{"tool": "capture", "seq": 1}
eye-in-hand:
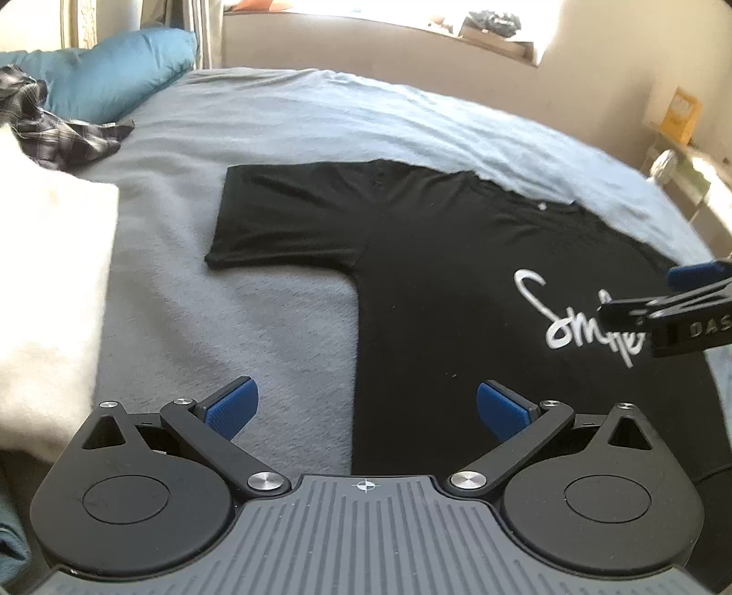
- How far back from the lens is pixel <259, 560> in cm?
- About 4.0 cm.
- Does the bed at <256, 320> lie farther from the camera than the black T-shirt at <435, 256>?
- nope
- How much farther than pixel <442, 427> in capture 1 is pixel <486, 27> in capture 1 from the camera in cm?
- Pixel <486, 27> in capture 1 is farther by 91.1 cm.
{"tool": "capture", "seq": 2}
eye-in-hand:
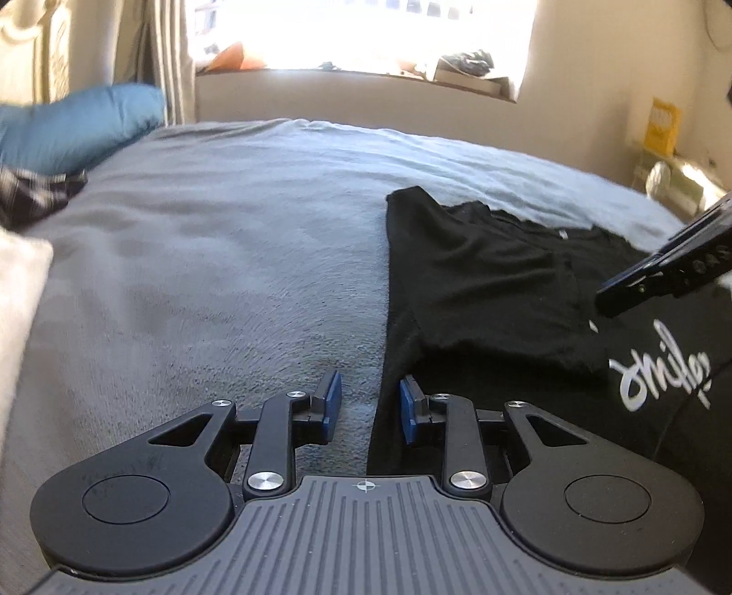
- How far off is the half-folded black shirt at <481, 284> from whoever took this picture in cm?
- Somewhere near 20.5 cm.
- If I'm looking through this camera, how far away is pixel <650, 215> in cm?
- It's roughly 54.2 cm from the lens.
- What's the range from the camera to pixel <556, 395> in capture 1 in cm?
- The depth is 22.4 cm.
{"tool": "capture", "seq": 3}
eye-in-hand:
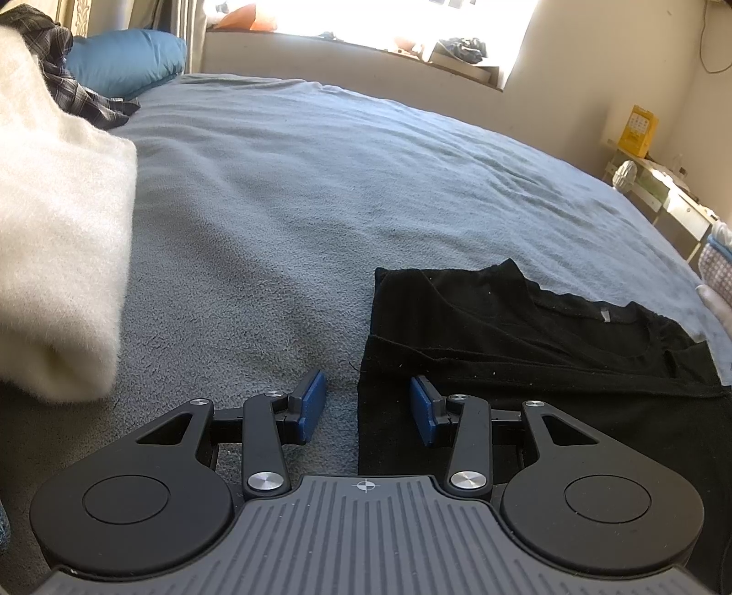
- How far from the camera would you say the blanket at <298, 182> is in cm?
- It's 28.8 cm away.
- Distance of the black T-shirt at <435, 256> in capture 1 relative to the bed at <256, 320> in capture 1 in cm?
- Best guess: 16.1 cm.
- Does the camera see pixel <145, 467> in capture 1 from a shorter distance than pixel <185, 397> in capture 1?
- yep
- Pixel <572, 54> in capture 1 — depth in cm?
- Depth: 101.3 cm.
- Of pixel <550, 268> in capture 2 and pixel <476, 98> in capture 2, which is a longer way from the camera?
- I'd go with pixel <476, 98> in capture 2.
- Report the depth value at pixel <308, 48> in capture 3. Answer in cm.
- 115.3 cm or so.
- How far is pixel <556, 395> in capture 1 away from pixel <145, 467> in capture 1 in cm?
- I get 25.7 cm.
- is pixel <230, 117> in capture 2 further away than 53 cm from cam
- yep
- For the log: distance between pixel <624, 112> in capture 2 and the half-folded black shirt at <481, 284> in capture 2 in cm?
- 175.6 cm or so.
